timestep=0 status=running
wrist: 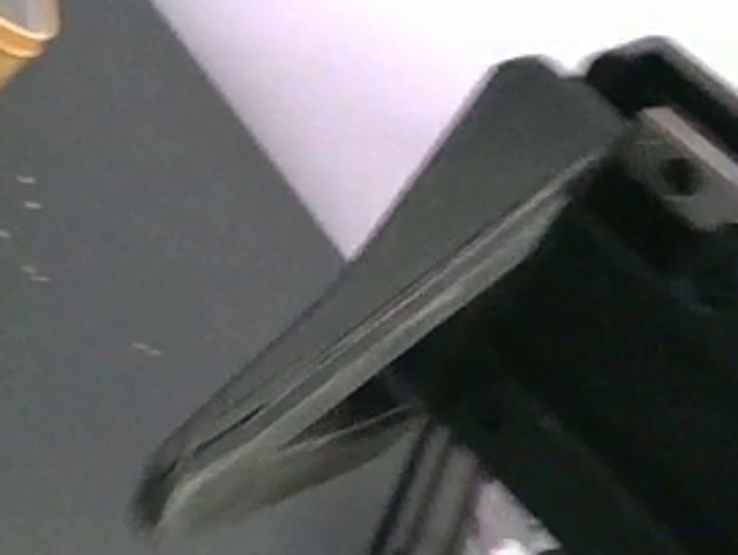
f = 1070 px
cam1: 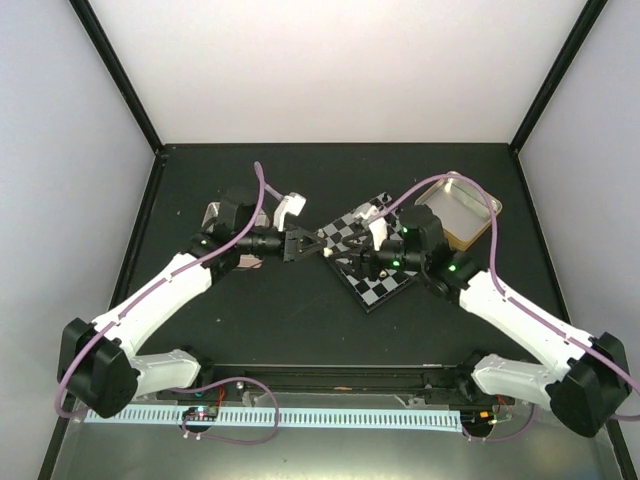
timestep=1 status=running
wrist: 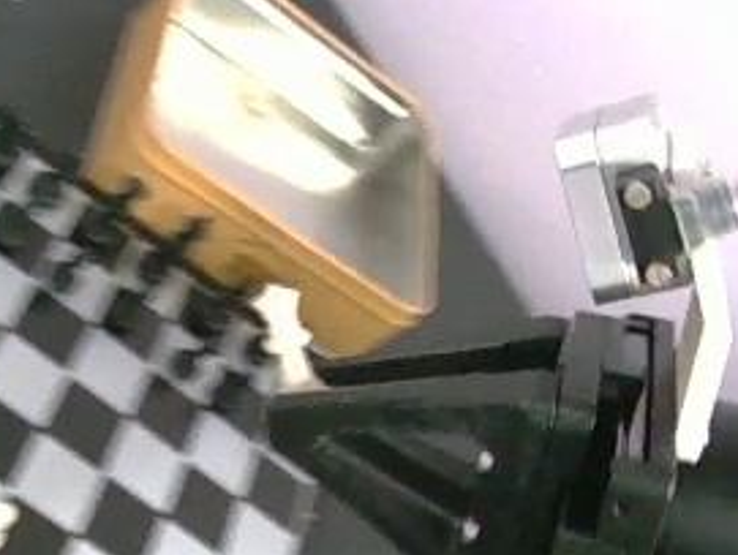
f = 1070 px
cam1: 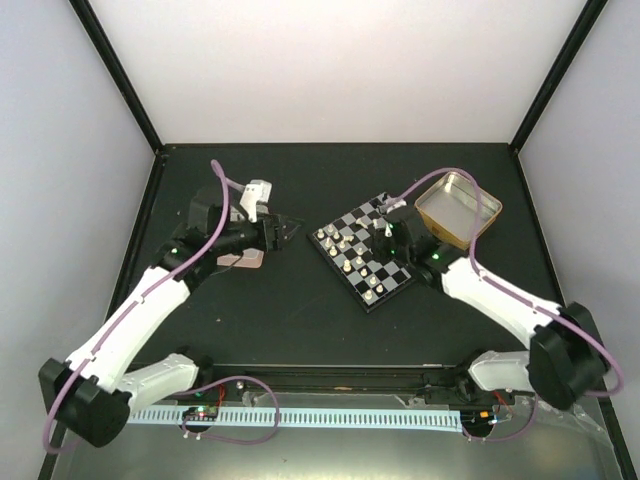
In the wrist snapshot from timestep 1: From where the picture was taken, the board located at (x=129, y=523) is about forty-one centimetres away.
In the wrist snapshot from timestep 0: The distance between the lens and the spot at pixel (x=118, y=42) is sixty-two centimetres.
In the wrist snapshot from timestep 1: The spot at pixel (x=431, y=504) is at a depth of thirty centimetres.
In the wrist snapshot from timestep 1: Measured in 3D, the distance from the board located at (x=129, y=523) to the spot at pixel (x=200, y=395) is eight centimetres.
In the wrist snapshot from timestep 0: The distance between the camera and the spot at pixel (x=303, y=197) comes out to seventy-six centimetres.
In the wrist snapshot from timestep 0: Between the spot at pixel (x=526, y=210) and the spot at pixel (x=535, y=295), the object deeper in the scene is the spot at pixel (x=535, y=295).
